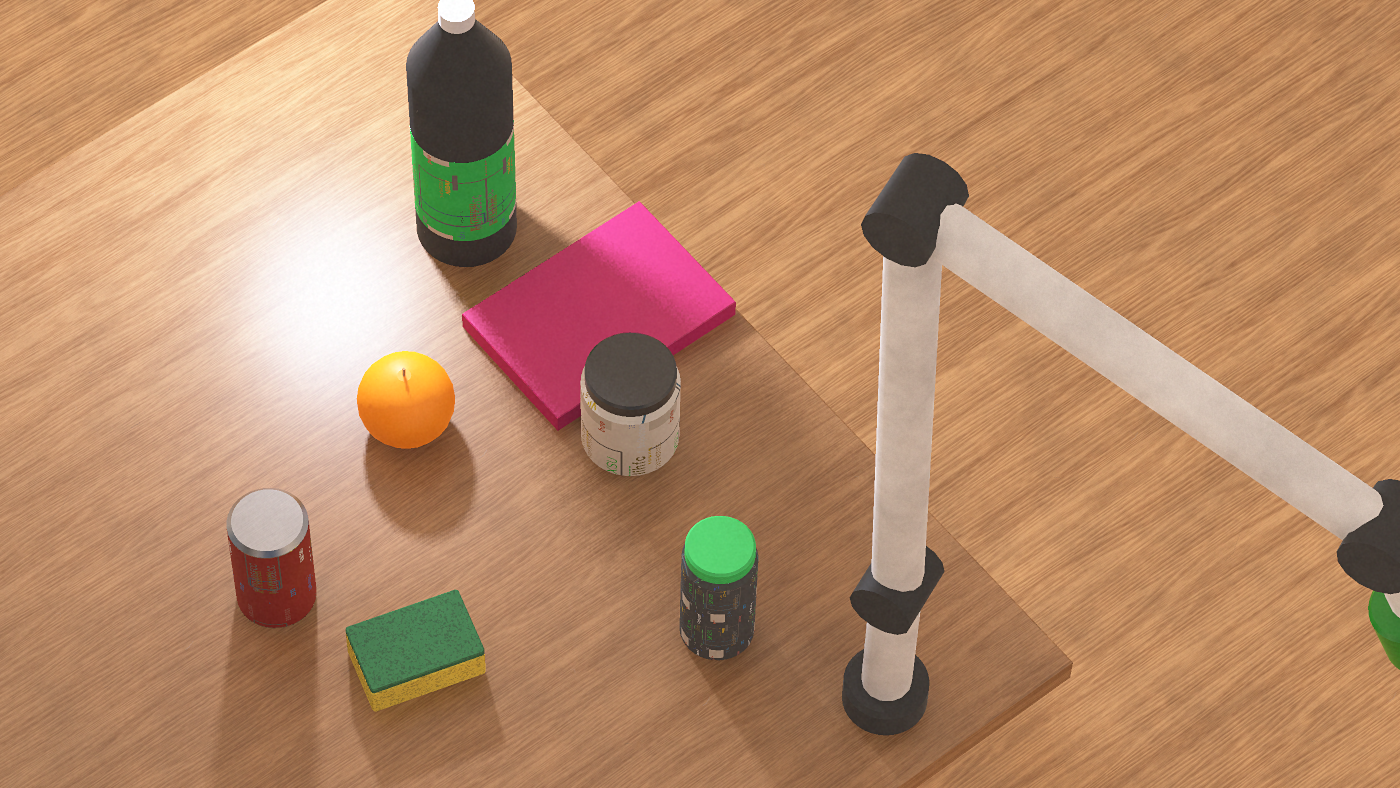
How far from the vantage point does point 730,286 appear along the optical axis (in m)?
4.620

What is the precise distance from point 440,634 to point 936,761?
0.416 metres

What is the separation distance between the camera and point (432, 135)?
362.3cm

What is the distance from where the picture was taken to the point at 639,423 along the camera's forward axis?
11.777 ft

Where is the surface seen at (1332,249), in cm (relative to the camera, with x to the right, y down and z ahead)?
(67.8, -15.5, 465.9)

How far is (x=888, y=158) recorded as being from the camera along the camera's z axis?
4.714m

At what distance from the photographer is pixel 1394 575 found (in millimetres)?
2939

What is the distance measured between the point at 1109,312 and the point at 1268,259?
5.653 feet

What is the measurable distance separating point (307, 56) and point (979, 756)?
100.9cm

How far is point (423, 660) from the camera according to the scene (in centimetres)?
352.2

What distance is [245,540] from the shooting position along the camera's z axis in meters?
3.482

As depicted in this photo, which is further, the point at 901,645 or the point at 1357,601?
the point at 1357,601

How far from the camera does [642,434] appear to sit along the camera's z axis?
3.604 meters

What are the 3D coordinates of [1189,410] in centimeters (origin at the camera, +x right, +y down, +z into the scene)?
(33.2, 1.1, 295.0)

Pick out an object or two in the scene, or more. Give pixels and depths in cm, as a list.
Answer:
- jar (630,404): 357.6 cm
- bottle (462,138): 361.7 cm

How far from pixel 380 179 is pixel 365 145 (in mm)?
40

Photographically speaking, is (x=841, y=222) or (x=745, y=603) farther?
(x=841, y=222)

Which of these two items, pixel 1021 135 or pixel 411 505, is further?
pixel 1021 135
